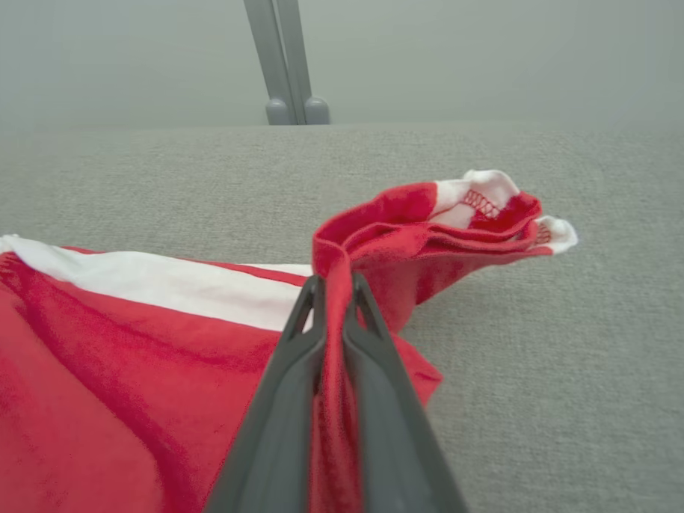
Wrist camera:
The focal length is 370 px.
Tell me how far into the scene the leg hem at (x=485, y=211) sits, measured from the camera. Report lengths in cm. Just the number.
13.0
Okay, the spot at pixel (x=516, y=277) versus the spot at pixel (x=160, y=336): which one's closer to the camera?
spot at pixel (x=160, y=336)
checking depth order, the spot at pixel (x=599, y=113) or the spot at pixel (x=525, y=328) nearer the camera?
spot at pixel (x=525, y=328)
